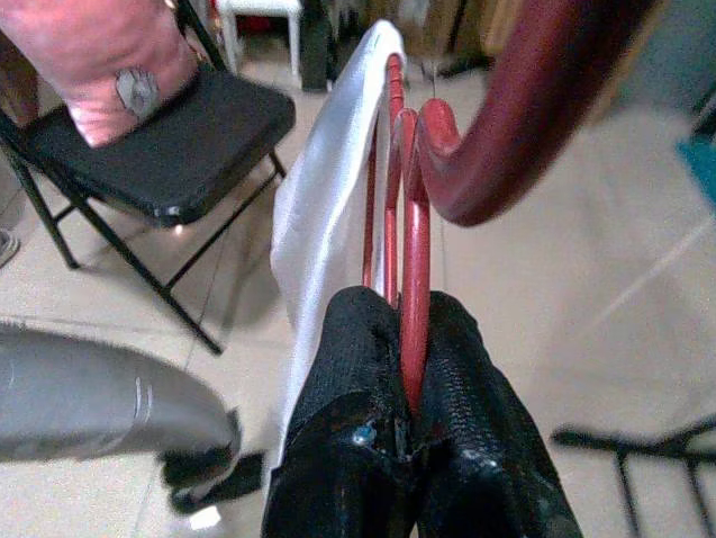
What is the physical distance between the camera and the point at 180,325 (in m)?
1.029

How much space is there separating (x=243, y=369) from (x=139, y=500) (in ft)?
0.956

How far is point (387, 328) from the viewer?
0.076 m

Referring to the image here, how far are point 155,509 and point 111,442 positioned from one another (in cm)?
56.2

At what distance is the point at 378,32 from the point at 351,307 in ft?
0.404

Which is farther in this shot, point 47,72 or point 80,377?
point 47,72

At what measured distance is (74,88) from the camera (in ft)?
2.370

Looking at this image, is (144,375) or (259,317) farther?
(259,317)

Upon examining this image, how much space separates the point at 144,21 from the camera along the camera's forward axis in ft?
2.403

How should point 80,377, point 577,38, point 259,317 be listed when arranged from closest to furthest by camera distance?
1. point 577,38
2. point 80,377
3. point 259,317

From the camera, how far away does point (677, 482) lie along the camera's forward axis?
0.903 metres

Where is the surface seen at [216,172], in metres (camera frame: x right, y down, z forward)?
(-0.249, -0.169, 0.797)

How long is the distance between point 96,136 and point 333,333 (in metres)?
0.873

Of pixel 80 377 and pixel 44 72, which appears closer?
pixel 80 377

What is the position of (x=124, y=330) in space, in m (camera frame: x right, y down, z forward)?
(-0.519, 0.136, 1.010)

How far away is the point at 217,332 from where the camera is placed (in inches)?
40.00

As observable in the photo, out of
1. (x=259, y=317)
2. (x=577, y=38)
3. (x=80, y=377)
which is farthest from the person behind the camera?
(x=259, y=317)

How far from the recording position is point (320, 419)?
0.208 ft

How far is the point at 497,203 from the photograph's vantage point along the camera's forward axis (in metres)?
0.068

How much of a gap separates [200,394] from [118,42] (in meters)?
0.580

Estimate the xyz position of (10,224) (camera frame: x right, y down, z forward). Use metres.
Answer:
(-0.907, -0.116, 1.185)

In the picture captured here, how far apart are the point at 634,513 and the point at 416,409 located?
103.6 centimetres

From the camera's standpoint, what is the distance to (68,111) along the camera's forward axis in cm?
85.7
